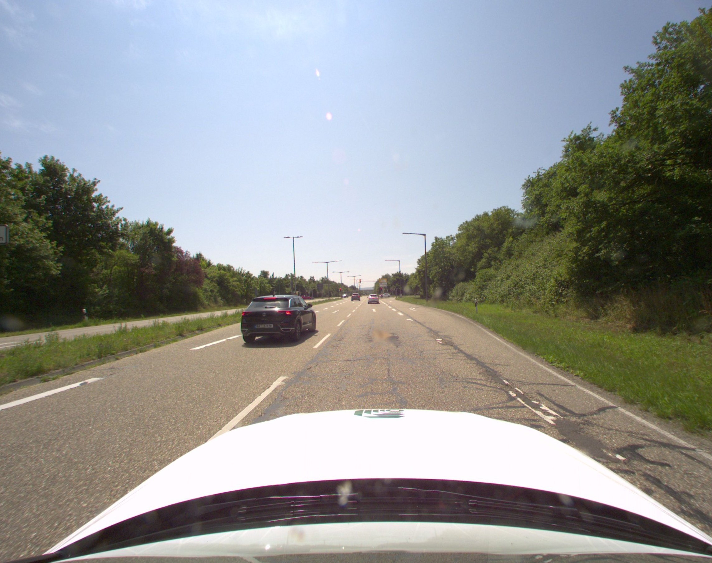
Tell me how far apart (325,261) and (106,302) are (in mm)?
44293

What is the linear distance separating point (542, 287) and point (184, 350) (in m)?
19.5

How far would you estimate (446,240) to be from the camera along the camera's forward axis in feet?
164

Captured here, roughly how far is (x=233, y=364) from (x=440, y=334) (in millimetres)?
6661

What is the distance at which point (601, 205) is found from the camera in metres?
10.5

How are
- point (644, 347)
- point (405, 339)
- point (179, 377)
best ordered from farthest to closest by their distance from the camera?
point (405, 339), point (644, 347), point (179, 377)

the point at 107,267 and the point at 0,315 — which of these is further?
the point at 107,267

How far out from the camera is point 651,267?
467 inches

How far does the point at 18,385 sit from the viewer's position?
5.67 m

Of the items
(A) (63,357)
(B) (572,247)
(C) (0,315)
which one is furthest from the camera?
(C) (0,315)

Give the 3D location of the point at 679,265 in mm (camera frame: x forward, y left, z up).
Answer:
(10661, -12182, 593)

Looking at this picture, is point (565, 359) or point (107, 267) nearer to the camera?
point (565, 359)

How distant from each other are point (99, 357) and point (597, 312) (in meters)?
17.7

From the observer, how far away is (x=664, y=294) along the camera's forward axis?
9.40m

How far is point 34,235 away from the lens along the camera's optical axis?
20.9 metres

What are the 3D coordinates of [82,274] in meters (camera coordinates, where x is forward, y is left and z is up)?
(28.42, 24.00, 0.54)

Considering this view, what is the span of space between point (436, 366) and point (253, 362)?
4.03 meters

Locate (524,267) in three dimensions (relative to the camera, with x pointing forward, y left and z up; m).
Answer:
(23.41, -13.49, 1.06)

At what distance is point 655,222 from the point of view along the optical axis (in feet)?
31.8

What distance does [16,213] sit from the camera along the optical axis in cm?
2007

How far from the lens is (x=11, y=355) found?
7952 mm

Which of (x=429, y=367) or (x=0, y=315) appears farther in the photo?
(x=0, y=315)

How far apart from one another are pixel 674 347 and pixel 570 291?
29.9ft
